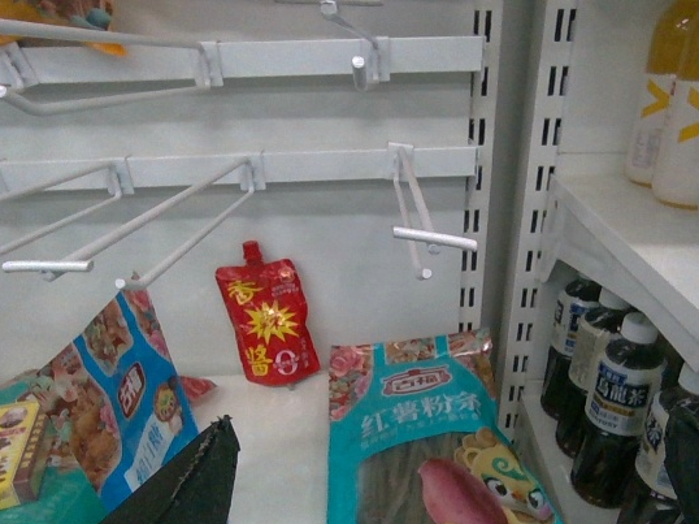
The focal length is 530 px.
For the jaws to point directly at the teal snack bag at (447, 499), the camera frame direction is down.
Along where the gripper points, the separation between its tips and the teal snack bag at (447, 499) is 216 mm.
With respect to the gripper tips, the lateral displacement of the teal snack bag at (447, 499) is 32 mm to the right.
